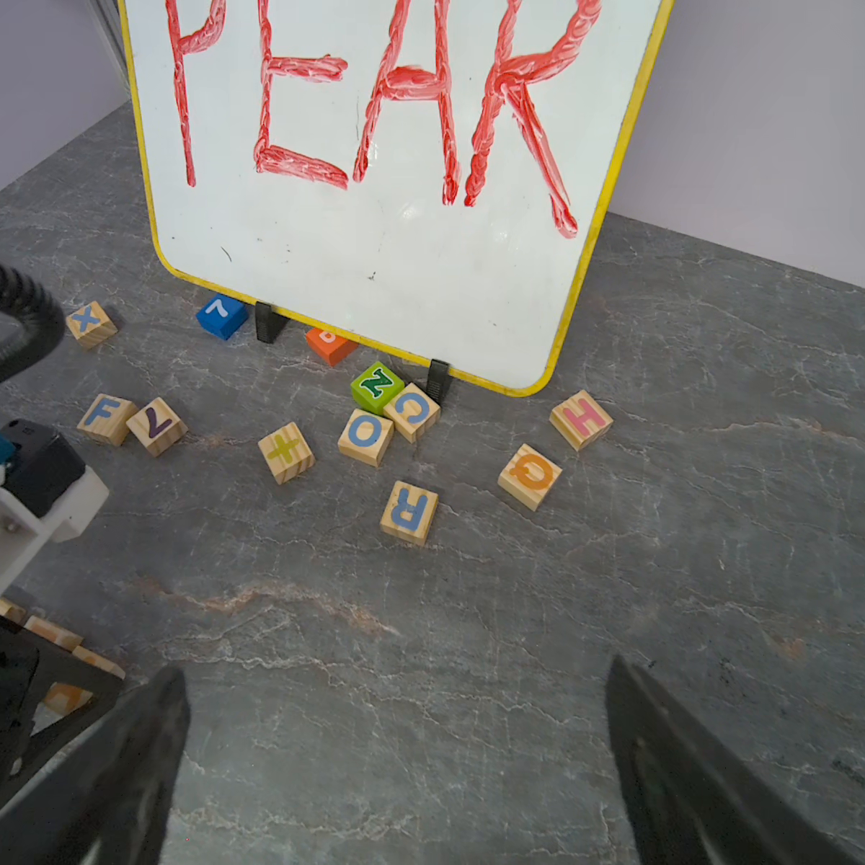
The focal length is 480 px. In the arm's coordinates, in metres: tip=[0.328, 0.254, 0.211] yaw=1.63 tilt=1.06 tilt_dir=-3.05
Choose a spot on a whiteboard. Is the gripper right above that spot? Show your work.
Whiteboard: pixel (413, 241)
Spot straight below the gripper: (418, 747)
Error right in the picture: about 0.005 m
Error up in the picture: about 0.263 m
Picture right, in the arm's axes = (cos(yaw), sin(yaw)) = (cos(1.63), sin(1.63)) = (-0.059, 0.998)
Picture up, in the arm's axes = (-sin(yaw), cos(yaw)) = (-0.998, -0.059)
Move = error right * picture right + error up * picture up = 0.005 * (-0.059, 0.998) + 0.263 * (-0.998, -0.059) = (-0.263, -0.011) m
New position = tip + move = (0.328, 0.254) + (-0.263, -0.011) = (0.065, 0.243) m
Distance to move = sqrt((-0.263)^2 + (-0.011)^2) = 0.263 m
Lined up (within 0.02 m)? 0.263 >= 0.02, so no
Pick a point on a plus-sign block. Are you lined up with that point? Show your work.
Plus-sign block: pixel (287, 452)
Spot straight below the gripper: (418, 747)
Error right in the picture: about -0.087 m
Error up in the picture: about 0.161 m
Picture right, in the arm's axes = (cos(yaw), sin(yaw)) = (cos(1.63), sin(1.63)) = (-0.059, 0.998)
Picture up, in the arm's axes = (-sin(yaw), cos(yaw)) = (-0.998, -0.059)
Move = error right * picture right + error up * picture up = -0.087 * (-0.059, 0.998) + 0.161 * (-0.998, -0.059) = (-0.156, -0.096) m
New position = tip + move = (0.328, 0.254) + (-0.156, -0.096) = (0.172, 0.158) m
Distance to move = sqrt((-0.156)^2 + (-0.096)^2) = 0.183 m
Lined up (within 0.02 m)? 0.183 >= 0.02, so no
